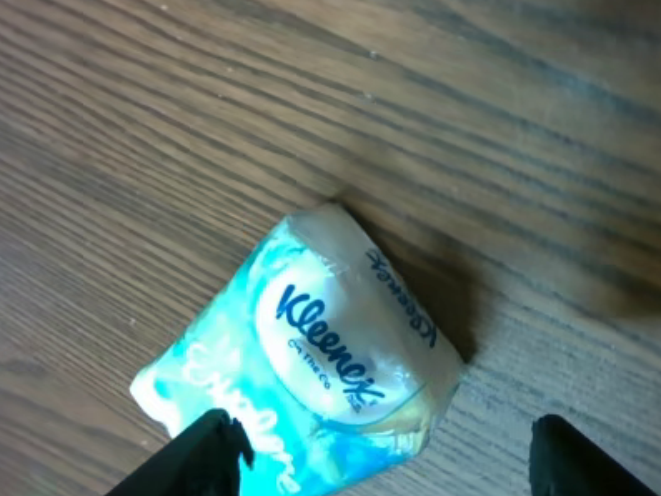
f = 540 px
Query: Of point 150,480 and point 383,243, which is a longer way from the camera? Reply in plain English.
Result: That would be point 383,243.
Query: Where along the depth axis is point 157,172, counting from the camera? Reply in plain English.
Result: 6.2 inches, roughly.
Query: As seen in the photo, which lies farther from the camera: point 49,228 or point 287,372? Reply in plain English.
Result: Point 49,228 is the more distant one.
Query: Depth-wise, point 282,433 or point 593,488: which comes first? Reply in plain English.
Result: I'd say point 593,488.
